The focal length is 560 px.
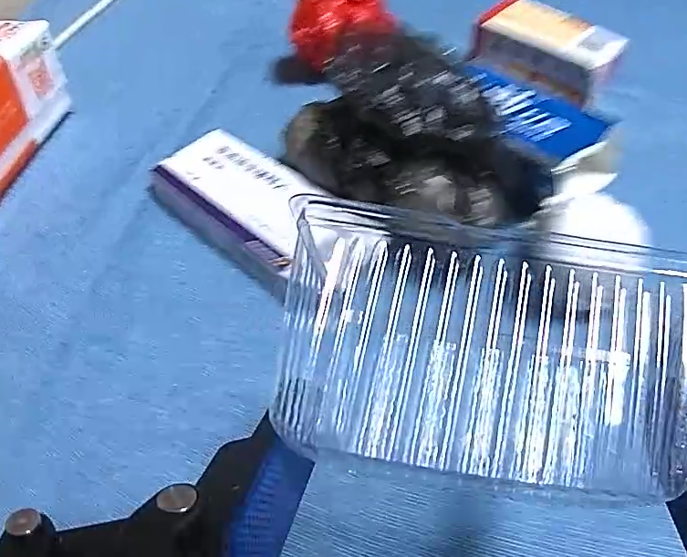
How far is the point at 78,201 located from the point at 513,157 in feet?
0.733

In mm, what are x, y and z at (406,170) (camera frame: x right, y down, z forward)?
(25, -43, 219)

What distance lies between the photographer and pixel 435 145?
21.3 cm

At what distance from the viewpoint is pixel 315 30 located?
0.305m

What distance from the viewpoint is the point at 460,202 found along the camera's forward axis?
21.3 centimetres

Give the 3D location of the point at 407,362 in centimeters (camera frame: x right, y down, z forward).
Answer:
(1.0, 1.3, 8.6)

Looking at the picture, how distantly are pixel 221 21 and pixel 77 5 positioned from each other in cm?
18.2

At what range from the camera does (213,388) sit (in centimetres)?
20.9

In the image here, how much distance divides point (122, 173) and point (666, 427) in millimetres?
288

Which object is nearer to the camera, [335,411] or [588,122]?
[335,411]

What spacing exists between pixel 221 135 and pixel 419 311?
0.222m

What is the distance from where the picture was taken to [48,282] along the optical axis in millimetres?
245

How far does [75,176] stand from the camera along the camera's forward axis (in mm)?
292

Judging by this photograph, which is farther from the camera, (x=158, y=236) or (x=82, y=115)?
(x=82, y=115)

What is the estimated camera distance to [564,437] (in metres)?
0.078

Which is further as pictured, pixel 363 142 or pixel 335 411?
pixel 363 142

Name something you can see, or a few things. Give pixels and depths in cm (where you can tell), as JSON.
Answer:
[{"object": "clear plastic tray", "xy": [497, 356]}, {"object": "blue table", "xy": [68, 347], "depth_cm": 22.2}]

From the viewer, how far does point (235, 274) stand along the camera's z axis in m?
0.243
